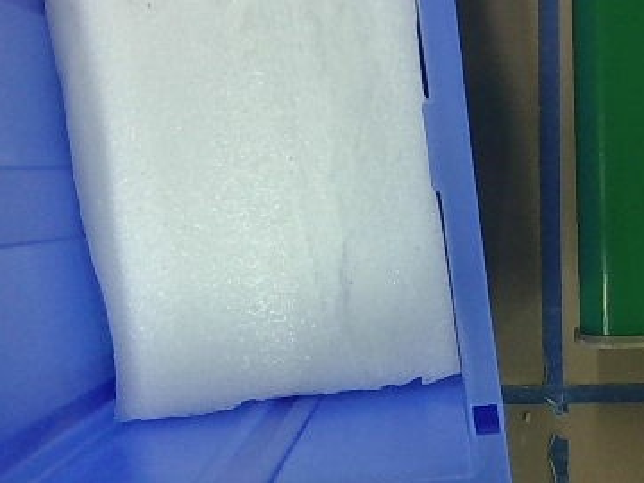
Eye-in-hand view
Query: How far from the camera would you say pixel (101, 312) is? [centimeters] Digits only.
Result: 41.0
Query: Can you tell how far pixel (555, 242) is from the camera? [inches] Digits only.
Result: 15.8
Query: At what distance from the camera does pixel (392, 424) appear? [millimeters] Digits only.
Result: 345
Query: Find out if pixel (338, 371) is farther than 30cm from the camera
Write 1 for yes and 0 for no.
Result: 1
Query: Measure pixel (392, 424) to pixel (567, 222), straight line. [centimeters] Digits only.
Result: 13.6
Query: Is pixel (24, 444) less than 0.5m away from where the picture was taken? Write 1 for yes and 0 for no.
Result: 1
